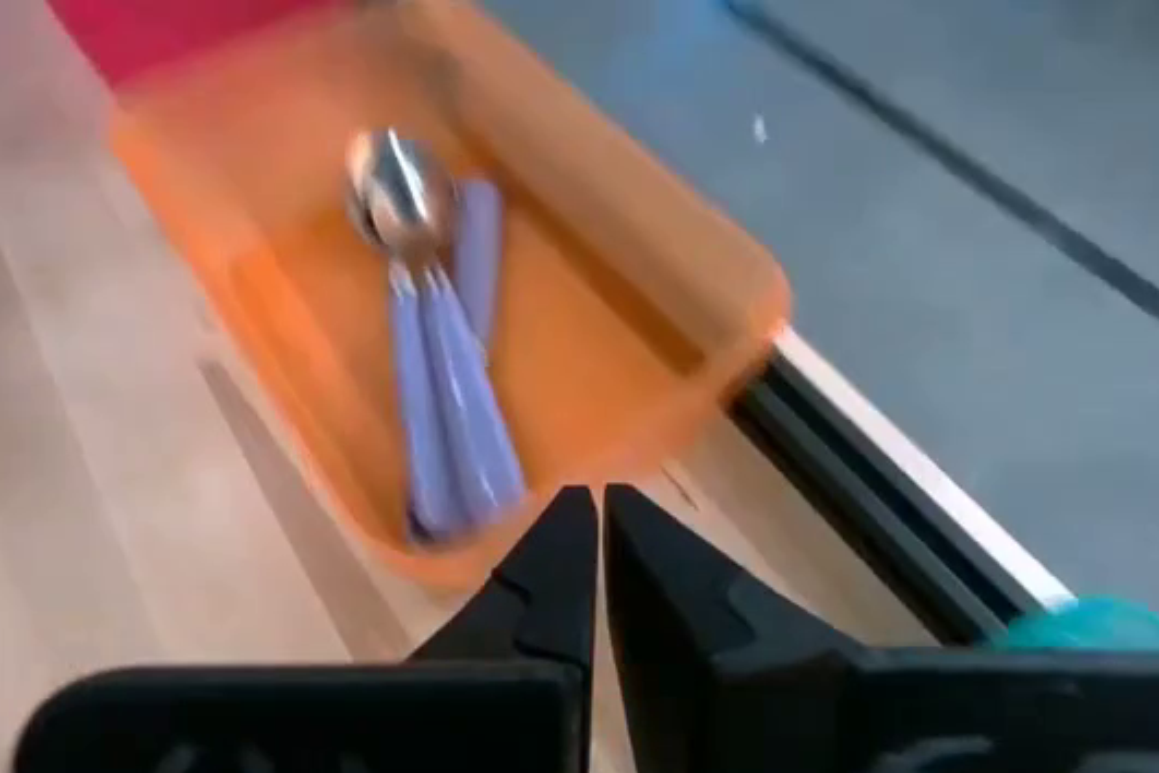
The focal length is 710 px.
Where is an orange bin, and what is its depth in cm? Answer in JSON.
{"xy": [642, 306], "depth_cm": 25.1}
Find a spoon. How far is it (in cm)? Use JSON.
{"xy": [468, 472], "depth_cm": 21.1}
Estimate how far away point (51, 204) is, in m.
0.29
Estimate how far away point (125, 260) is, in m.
0.28
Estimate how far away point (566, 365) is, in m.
0.25
